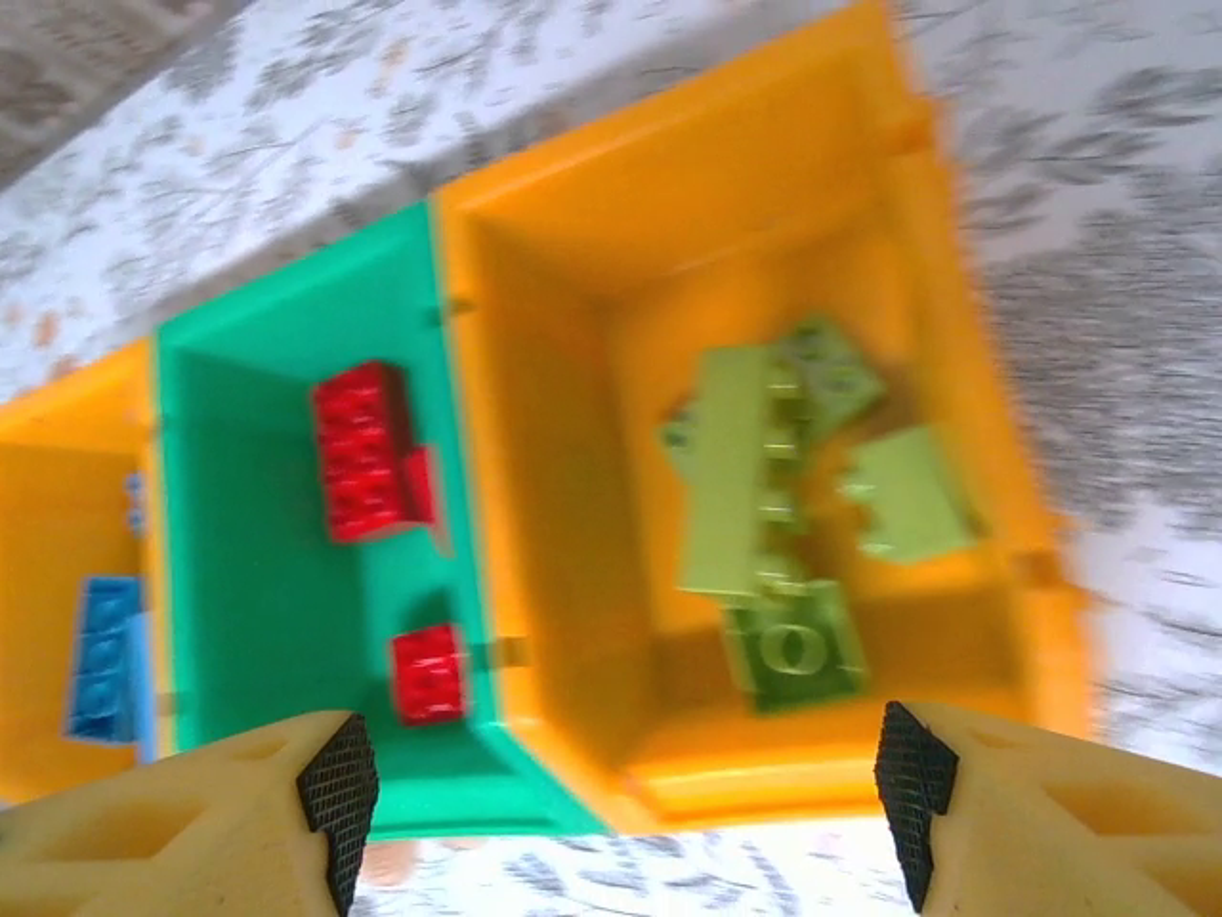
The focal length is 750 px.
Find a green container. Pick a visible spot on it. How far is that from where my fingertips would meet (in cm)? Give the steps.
Where the fingertips would meet: at (626, 742), depth: about 9.3 cm
Green container: at (287, 616), depth: about 25.8 cm
Ahead = object depth - fingertip depth = 25.8 - 9.3 = 16.5 cm
Right of the fingertips: about -11.6 cm
Down from the fingertips: about 1.9 cm
Total distance = sqrt(ahead^2 + right^2 + down^2) = sqrt(16.5^2 + (-11.6)^2 + 1.9^2) = 20.3 cm
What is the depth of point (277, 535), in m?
0.263
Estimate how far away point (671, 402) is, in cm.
24.6
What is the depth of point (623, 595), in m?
0.225
